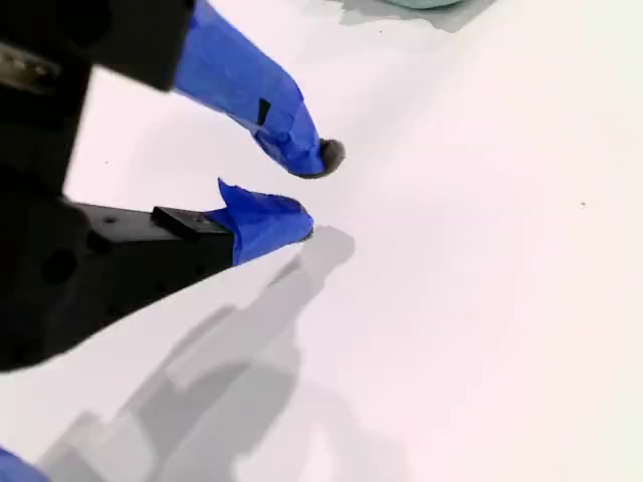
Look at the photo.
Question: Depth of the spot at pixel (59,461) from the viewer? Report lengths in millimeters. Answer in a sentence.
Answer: The spot at pixel (59,461) lies at roughly 143 mm from the camera.

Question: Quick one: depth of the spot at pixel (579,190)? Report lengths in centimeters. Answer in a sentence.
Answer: The range from the camera to the spot at pixel (579,190) is 12.8 cm.

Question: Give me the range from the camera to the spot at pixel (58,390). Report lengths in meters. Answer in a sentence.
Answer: The depth of the spot at pixel (58,390) is 0.157 m.

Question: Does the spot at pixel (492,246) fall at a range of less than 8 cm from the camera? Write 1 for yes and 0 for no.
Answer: 0

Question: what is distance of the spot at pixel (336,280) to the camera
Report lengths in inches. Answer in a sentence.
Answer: The estimated depth of the spot at pixel (336,280) from the camera is 5.6 in.

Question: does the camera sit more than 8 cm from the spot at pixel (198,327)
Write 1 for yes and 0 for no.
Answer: 1

